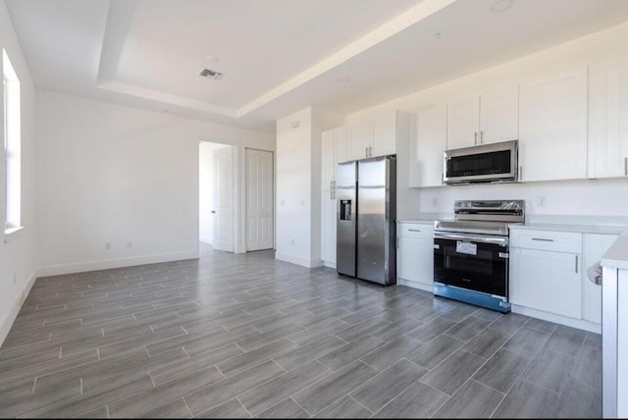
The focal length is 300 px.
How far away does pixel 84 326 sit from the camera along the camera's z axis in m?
2.65

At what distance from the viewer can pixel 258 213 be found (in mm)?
6957

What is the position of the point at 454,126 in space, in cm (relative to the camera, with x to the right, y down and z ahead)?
(172, -102, 364)

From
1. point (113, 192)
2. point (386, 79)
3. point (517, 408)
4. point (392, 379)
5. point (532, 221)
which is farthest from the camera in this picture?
point (113, 192)

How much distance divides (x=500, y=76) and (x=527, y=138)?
3.20 ft

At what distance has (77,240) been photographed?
465 cm

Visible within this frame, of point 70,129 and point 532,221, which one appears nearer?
point 532,221

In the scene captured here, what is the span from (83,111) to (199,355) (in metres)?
4.59

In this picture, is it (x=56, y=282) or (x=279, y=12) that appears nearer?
(x=279, y=12)

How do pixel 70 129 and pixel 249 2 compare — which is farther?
pixel 70 129

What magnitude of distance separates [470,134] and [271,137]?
4.63 meters

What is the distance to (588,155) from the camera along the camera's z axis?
2.73 meters

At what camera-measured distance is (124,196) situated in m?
5.06

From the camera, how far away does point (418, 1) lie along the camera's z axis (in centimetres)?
257

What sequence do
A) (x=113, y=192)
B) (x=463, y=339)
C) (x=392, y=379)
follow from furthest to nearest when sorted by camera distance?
(x=113, y=192)
(x=463, y=339)
(x=392, y=379)

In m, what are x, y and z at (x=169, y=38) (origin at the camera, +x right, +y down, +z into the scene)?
(-1.55, -1.83, 3.18)

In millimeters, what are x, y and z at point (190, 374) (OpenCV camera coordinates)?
(-782, 1044, 1895)

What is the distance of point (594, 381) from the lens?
5.99 feet

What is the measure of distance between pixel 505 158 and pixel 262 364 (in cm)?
311

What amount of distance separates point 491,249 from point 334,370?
6.95 ft

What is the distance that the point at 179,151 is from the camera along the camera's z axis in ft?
18.5

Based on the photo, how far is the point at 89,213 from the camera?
475cm

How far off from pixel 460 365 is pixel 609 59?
311 cm
